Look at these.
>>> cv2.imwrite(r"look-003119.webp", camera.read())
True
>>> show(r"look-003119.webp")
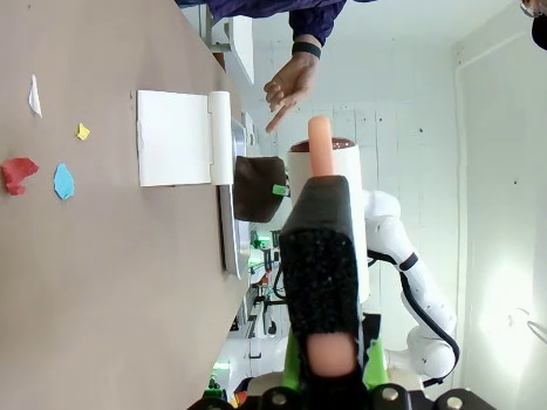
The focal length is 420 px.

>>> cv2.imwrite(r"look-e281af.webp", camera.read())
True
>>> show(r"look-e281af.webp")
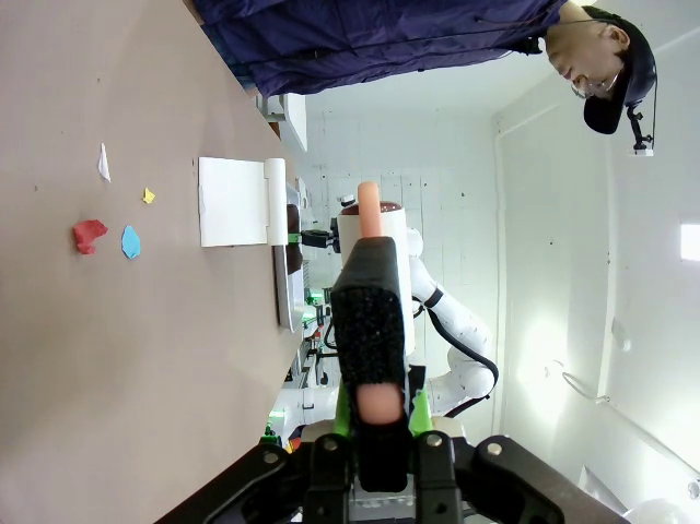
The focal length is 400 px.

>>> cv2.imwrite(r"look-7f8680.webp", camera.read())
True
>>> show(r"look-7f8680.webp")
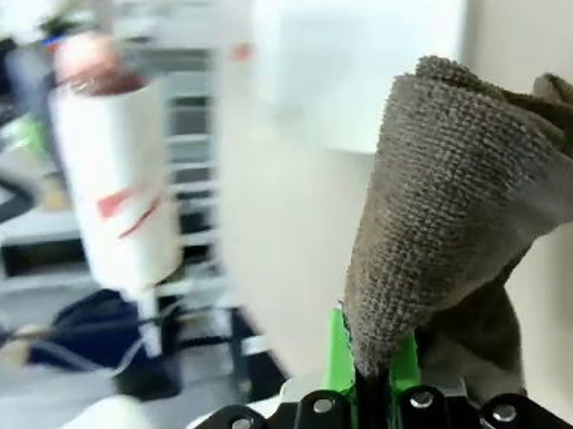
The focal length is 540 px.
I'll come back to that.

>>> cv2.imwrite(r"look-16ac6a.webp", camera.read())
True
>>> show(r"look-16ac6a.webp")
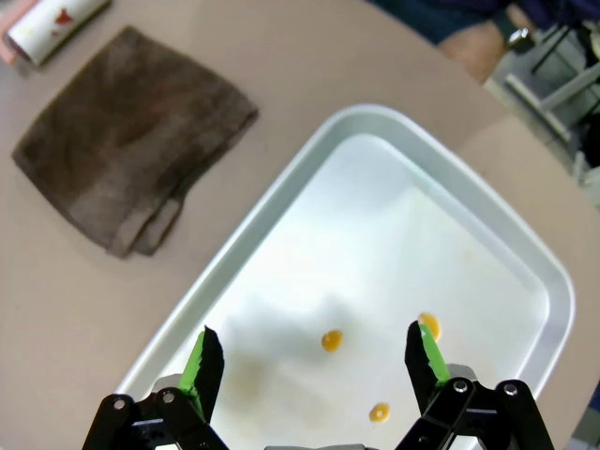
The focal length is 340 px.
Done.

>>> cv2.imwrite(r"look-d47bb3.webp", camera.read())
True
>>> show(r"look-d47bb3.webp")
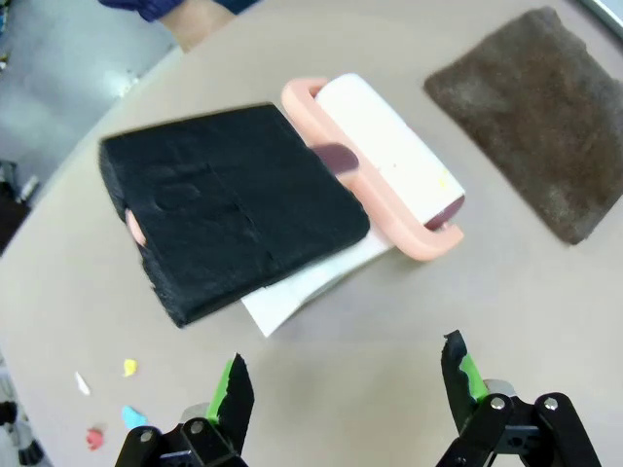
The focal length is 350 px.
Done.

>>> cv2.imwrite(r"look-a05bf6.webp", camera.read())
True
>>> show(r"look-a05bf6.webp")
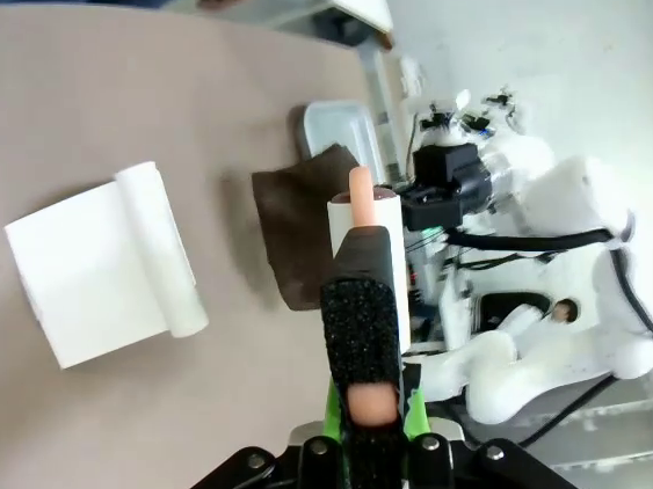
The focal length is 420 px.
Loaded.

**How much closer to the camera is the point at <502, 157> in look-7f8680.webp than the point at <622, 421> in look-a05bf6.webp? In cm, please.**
274.5 centimetres

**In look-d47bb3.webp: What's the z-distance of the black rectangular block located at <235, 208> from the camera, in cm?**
12.2 centimetres

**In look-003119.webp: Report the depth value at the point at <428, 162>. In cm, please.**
408.1 centimetres

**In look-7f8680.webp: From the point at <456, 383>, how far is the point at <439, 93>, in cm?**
6.1 centimetres

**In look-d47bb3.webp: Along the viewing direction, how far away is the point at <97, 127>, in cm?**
30.3 centimetres

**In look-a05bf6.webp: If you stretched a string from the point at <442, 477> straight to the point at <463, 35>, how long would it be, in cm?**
393.2 centimetres

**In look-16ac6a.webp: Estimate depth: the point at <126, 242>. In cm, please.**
21.9 centimetres

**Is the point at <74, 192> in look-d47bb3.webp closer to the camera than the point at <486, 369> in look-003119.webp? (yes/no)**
yes

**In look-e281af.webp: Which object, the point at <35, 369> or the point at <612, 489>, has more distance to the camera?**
the point at <612, 489>

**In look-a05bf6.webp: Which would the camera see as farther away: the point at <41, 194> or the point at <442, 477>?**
the point at <41, 194>

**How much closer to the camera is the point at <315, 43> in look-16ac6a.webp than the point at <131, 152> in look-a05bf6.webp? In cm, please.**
4.4 centimetres

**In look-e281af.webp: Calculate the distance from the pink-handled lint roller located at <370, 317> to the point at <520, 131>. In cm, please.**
400.7 centimetres

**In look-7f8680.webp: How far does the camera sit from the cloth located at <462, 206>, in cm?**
10.9 centimetres

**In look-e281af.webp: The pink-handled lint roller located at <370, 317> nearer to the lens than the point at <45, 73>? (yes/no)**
yes

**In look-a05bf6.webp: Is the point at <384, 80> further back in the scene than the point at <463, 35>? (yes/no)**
no

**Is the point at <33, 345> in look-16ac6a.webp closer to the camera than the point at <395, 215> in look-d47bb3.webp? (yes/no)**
no

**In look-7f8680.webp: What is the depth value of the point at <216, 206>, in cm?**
78.4 centimetres

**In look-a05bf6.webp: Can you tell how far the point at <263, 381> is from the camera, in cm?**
45.4 centimetres

